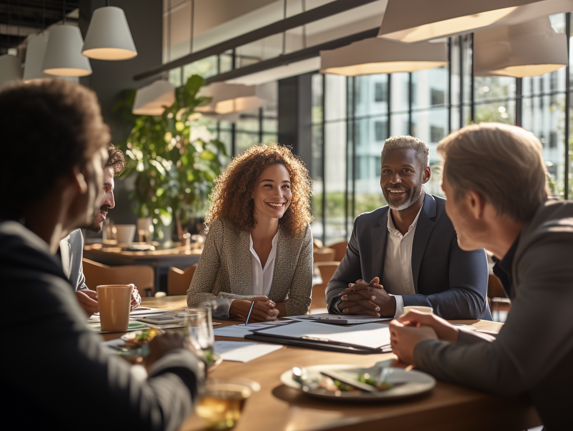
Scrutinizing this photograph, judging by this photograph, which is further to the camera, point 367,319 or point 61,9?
point 61,9

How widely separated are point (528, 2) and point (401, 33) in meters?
0.51

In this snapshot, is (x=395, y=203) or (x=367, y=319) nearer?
(x=367, y=319)

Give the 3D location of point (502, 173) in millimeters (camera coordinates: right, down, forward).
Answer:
(530, -103, 1341)

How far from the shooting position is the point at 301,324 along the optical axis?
1.84m

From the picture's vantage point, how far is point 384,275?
2580 mm

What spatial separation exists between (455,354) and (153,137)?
749 centimetres

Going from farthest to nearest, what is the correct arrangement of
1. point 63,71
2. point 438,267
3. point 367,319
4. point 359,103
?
1. point 359,103
2. point 63,71
3. point 438,267
4. point 367,319

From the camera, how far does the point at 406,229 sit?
2.64 metres

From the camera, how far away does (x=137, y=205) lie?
27.0 ft

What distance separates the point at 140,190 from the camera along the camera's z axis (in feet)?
26.8

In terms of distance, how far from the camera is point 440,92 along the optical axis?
30.2ft

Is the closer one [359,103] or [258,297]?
[258,297]

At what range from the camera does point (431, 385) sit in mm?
1136

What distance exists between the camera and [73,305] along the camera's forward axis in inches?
33.9

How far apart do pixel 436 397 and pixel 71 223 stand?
31.8 inches

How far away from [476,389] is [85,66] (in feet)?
14.8

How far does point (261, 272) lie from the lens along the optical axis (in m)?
2.66

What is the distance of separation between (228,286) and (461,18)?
5.03ft

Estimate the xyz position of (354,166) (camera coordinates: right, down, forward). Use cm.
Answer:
(122, -89, 988)

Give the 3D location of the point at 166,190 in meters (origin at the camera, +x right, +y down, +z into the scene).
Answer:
(-1.73, -0.36, 7.91)

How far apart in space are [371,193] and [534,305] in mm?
9248

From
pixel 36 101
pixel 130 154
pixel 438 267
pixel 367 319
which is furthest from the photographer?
pixel 130 154
